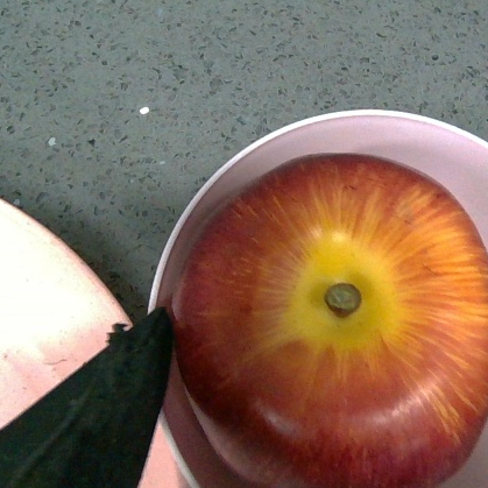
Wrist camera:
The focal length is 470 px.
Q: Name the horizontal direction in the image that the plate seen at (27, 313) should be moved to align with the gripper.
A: right
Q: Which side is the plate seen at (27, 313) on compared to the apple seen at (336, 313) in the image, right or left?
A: left
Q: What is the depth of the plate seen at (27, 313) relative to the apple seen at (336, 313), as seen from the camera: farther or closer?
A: farther
